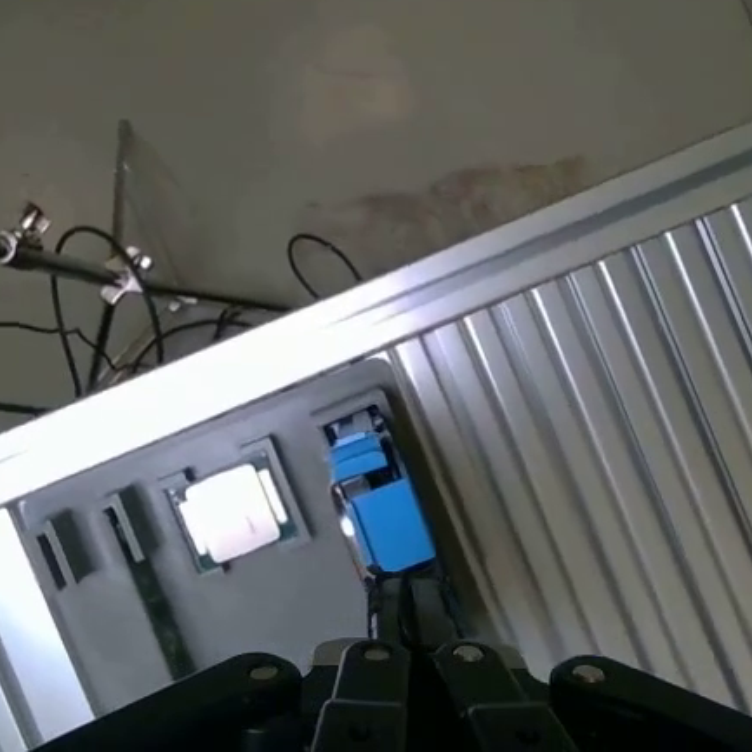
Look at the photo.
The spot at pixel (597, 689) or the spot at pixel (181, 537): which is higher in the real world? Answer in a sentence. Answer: The spot at pixel (597, 689) is higher.
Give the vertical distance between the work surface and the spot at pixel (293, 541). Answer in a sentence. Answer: It's 2 cm up.
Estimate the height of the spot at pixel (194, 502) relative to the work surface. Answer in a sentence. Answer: It's 2 cm up.
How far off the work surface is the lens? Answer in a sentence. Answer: It's 37 cm up.
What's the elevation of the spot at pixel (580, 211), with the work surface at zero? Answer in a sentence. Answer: It's 0 cm up.
